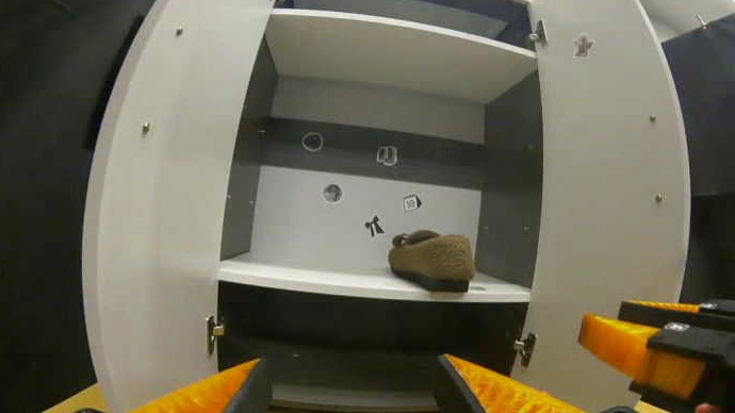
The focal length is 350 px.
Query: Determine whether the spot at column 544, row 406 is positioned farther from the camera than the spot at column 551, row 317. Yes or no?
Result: No.
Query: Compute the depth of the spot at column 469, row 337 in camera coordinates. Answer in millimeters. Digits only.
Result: 673
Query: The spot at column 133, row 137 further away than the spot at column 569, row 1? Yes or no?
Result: No.
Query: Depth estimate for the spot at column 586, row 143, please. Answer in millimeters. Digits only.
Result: 398
